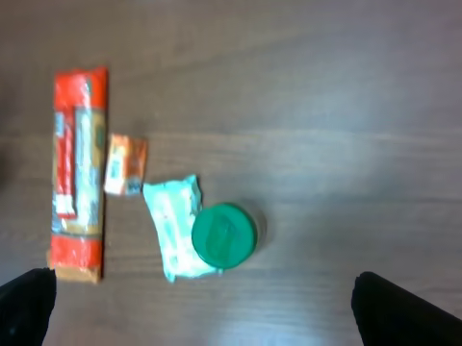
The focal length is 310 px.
How far from the tips of my gripper is the packet at (x=172, y=197)? Roughly is fine. Reply in plain English. Answer: The packet at (x=172, y=197) is 0.30 m away.
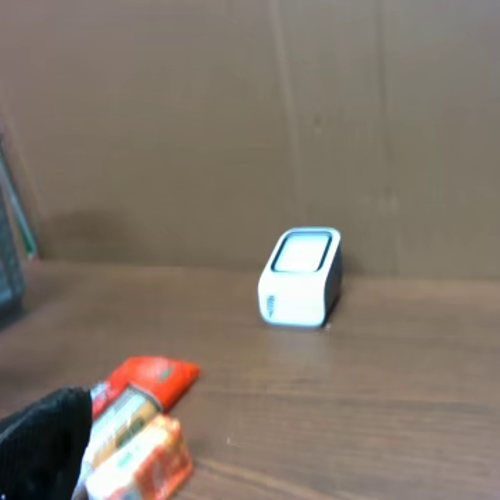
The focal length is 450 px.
How far from the tips of my gripper is the red package at (x=161, y=375)? Roughly is fine. Reply in plain English. Answer: The red package at (x=161, y=375) is 0.41 m away.
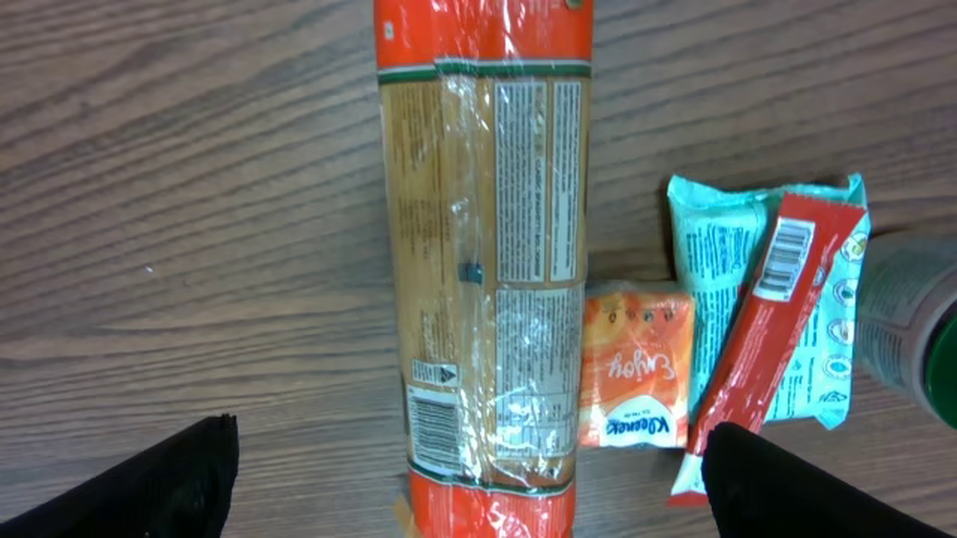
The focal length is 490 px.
How far from the tips of my gripper is the round container at (x=905, y=348)? Roughly is fine. Reply in plain English. Answer: The round container at (x=905, y=348) is 0.18 m away.
